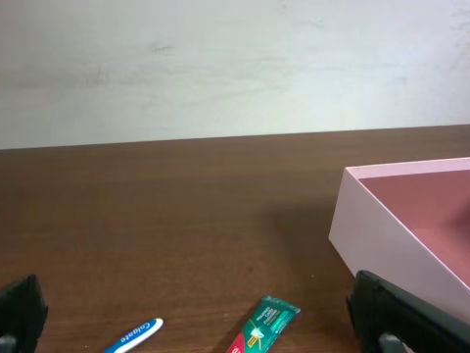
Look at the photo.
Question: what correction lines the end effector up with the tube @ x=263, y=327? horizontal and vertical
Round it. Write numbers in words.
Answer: Right by five centimetres and down by fifteen centimetres

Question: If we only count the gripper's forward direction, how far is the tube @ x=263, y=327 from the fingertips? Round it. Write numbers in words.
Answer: Eleven centimetres

